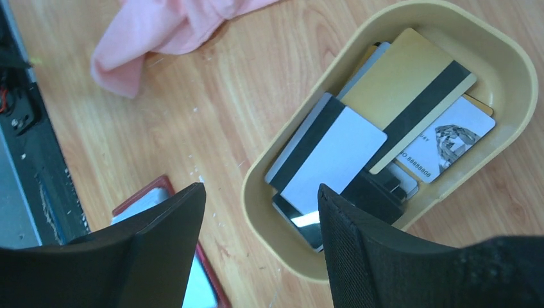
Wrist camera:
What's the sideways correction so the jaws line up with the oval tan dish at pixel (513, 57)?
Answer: 13.1 cm to the right
